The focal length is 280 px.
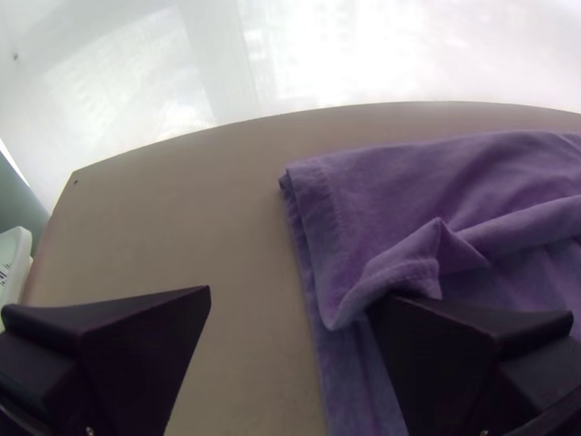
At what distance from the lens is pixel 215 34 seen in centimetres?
34.1

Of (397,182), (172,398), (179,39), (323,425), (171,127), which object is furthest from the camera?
(171,127)

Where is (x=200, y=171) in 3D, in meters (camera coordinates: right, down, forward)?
(-0.075, -0.039, 0.221)

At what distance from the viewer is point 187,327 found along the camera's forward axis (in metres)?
0.083

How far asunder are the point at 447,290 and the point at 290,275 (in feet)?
0.293

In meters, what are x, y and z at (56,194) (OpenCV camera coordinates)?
(-0.584, -0.061, 0.513)

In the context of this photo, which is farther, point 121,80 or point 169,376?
point 121,80

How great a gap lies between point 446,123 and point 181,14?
0.382 metres

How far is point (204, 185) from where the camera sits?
21.0cm

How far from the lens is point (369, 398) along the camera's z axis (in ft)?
0.358

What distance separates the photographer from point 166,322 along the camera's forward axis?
2.78 inches

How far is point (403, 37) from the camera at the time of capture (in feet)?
1.113

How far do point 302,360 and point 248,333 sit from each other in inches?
1.27

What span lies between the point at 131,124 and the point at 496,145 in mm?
541

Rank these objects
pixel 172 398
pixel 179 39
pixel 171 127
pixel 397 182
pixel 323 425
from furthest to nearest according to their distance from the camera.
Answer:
1. pixel 171 127
2. pixel 179 39
3. pixel 397 182
4. pixel 323 425
5. pixel 172 398

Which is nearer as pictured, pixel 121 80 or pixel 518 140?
pixel 518 140

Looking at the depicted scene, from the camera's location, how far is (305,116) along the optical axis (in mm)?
248

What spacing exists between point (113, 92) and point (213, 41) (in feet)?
0.663

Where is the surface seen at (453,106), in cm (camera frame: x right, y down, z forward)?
(17.3, -11.9, 24.0)

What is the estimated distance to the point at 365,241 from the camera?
14.3 cm

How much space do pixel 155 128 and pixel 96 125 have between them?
0.128m

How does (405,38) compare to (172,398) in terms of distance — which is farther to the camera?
(405,38)

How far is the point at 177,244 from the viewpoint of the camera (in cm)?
18.0
